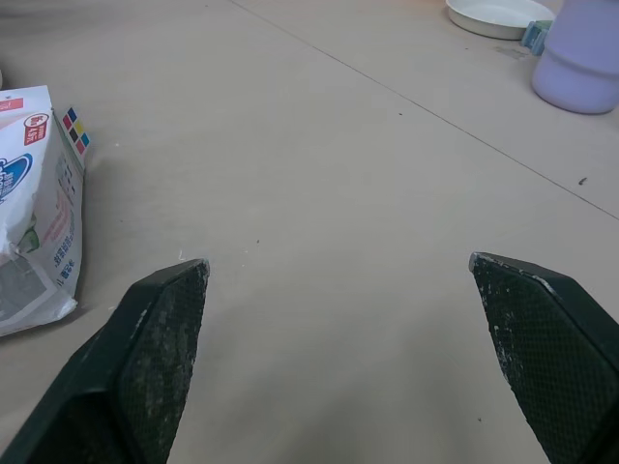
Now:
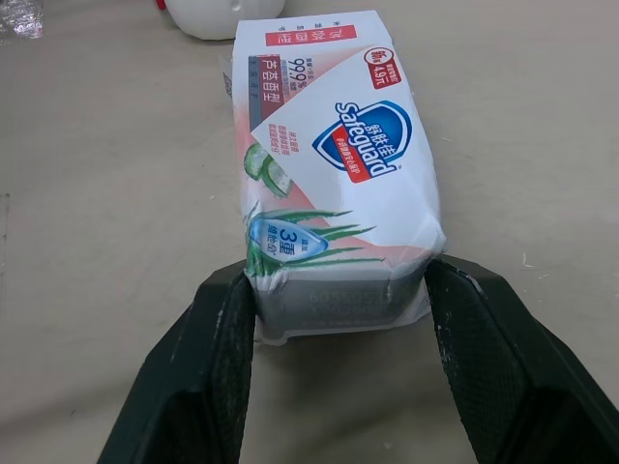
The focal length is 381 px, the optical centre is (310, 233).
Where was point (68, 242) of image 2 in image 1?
out of view
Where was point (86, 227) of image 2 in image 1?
out of view
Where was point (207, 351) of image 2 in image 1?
on the gripper
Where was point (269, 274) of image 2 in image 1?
out of view
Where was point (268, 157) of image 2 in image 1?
out of view
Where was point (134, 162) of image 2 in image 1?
out of view
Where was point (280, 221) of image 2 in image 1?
out of view
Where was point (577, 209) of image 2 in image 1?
[227, 210]
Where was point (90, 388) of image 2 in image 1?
out of view
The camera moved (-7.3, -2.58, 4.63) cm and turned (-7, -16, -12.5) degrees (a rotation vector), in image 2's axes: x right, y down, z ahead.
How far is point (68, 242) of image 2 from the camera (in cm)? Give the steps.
In image 1: out of view, so can't triangulate
Depth ≈ 13.4 cm
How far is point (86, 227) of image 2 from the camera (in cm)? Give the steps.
In image 1: out of view, so can't triangulate
Depth ≈ 13.7 cm
